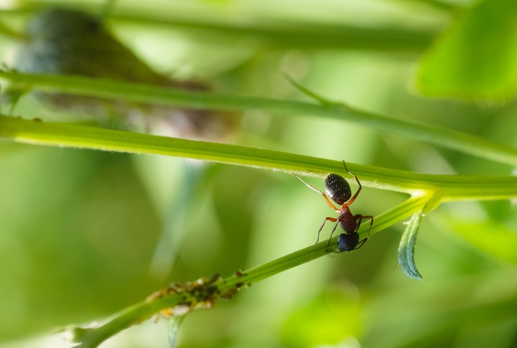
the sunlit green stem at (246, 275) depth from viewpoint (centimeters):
9.1
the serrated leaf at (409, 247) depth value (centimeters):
9.6
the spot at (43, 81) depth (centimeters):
11.2
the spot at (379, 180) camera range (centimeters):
9.5
